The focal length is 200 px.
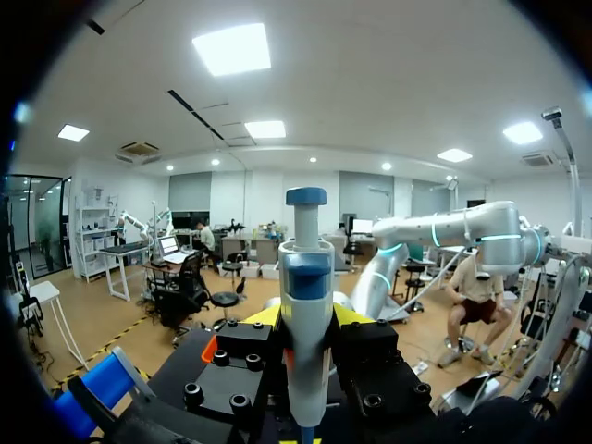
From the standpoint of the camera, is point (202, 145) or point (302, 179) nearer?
point (202, 145)

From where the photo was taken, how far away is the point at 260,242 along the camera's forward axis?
12.643 feet

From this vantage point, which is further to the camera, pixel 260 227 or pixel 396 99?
pixel 260 227

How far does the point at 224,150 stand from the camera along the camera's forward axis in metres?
3.50

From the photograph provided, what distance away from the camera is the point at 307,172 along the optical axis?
5221 mm

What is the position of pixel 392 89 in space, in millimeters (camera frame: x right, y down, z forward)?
(932, -1532, 1545)

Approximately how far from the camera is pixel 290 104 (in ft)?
6.84

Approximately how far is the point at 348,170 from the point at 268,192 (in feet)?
7.57

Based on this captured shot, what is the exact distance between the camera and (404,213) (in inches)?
214.60

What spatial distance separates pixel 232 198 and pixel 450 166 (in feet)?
19.30

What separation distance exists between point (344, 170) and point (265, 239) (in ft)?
9.93

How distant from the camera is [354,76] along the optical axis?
1.44 m

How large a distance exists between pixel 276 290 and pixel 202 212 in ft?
11.74

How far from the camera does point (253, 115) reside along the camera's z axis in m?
2.32

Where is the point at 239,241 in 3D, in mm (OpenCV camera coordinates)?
(-1346, 205, 3813)

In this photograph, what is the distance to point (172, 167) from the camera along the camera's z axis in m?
4.13

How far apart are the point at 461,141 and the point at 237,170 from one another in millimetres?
5381

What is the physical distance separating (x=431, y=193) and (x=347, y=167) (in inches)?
118.76

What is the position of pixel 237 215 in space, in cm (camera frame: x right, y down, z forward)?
(-189.8, -43.7, 521.1)

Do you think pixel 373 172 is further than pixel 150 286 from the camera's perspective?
Yes

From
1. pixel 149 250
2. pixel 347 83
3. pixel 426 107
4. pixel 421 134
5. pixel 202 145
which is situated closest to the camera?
pixel 347 83

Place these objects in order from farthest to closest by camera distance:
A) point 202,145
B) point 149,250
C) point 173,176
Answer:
1. point 173,176
2. point 202,145
3. point 149,250

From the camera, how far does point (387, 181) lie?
5.43 metres
